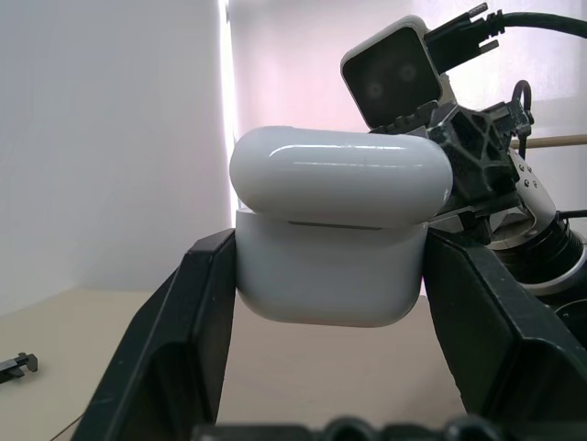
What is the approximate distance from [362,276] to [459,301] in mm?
23

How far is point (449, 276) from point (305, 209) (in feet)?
0.114

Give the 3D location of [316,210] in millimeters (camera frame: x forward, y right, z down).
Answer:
(80, 5, -3)

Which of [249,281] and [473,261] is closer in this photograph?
[473,261]

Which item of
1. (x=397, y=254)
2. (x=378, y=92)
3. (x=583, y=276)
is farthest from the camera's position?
(x=583, y=276)

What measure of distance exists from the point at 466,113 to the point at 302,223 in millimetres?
88

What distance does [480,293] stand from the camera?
6.6cm

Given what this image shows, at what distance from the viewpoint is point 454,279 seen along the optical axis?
77 millimetres

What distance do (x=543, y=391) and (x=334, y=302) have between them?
45mm

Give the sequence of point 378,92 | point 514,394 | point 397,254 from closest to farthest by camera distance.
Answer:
point 514,394 < point 397,254 < point 378,92

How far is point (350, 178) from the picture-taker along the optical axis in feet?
0.248

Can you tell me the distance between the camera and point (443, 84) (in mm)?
178

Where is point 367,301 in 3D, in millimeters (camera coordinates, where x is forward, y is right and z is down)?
(91, 19, 20)

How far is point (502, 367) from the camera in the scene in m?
0.062

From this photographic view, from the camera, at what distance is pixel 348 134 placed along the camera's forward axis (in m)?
0.079

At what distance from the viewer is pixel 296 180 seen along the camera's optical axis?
0.076 m

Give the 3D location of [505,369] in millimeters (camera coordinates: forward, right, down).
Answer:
(62, 37, 25)

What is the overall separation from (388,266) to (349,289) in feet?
0.036

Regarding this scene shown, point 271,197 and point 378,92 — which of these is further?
point 378,92

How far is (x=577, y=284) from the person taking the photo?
9.61 inches

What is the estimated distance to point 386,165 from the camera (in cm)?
7.5

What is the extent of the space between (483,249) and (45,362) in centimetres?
55.4

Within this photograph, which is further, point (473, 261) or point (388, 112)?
point (388, 112)
